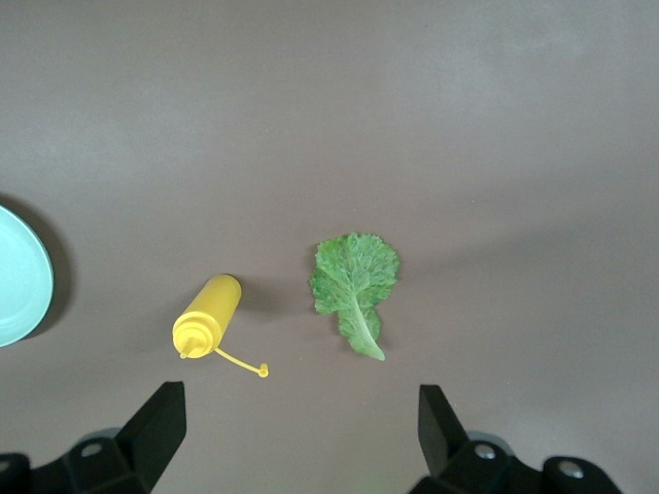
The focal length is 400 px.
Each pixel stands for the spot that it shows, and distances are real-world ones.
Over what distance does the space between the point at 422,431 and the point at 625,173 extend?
1.812ft

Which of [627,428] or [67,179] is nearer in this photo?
[67,179]

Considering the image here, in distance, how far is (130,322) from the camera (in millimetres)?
528

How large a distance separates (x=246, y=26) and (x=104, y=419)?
1.821ft

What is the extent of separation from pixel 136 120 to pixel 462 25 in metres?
0.404

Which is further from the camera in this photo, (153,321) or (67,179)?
(153,321)

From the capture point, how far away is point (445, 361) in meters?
0.573

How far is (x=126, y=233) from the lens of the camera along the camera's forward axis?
49.9 cm

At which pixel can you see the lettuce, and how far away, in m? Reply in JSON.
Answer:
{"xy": [353, 279], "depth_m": 0.514}

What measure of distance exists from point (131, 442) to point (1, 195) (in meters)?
0.517

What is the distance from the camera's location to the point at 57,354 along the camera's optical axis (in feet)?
1.742

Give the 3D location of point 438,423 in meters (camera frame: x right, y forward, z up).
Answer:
(0.032, 0.120, -0.053)

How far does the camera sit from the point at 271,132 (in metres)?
0.483

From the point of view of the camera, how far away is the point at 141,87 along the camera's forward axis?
46.1 centimetres

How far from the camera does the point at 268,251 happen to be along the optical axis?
51.8 cm

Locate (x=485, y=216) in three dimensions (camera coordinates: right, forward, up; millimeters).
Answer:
(203, 526, 42)

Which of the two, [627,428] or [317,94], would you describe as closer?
[317,94]

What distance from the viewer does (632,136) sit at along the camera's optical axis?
0.514 m
